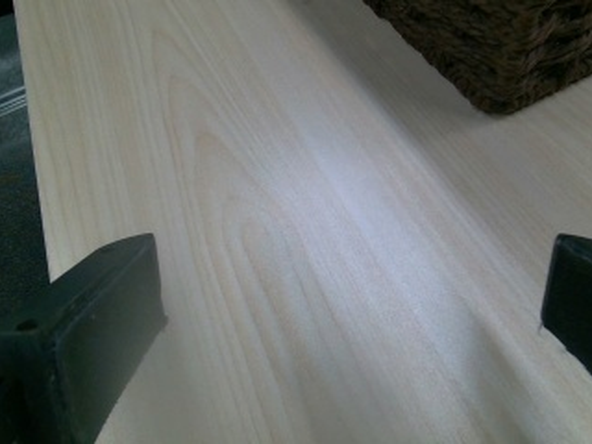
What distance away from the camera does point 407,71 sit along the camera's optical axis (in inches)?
6.97

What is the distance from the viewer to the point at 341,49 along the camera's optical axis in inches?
7.47

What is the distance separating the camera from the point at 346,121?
0.168 meters

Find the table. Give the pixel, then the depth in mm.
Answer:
(337, 185), 152 mm

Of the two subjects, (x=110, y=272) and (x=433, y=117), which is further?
(x=433, y=117)

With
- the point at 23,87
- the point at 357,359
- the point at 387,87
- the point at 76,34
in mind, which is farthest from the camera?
the point at 23,87

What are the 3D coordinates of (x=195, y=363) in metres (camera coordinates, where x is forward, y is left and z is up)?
(0.128, 0.031, -0.044)

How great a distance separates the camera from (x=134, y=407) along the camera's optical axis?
0.124 m

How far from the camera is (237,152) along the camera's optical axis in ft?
0.549

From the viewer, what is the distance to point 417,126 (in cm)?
16.1

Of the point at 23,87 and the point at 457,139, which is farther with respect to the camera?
the point at 23,87

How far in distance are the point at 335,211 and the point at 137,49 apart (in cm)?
14.5

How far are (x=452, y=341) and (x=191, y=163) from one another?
11.9 centimetres

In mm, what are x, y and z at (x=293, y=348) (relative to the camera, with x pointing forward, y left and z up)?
(125, 1, -39)

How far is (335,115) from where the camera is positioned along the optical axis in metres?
0.170

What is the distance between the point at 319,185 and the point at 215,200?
0.133 ft

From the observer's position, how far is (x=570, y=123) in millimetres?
152

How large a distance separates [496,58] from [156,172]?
138 millimetres
